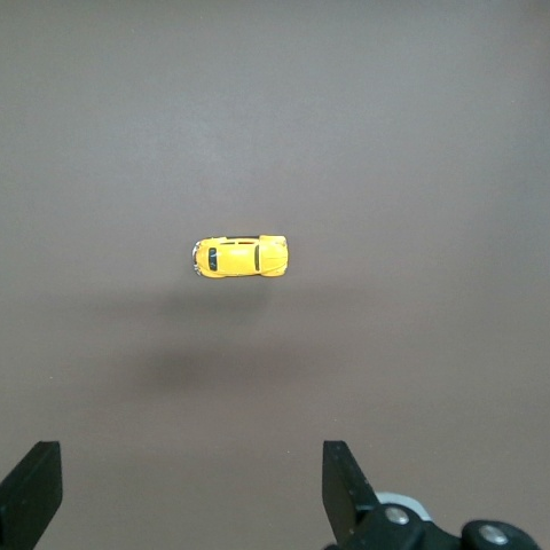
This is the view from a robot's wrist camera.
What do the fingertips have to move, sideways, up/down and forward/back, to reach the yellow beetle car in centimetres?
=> right: 0.8 / up: 5.8 / forward: 33.6
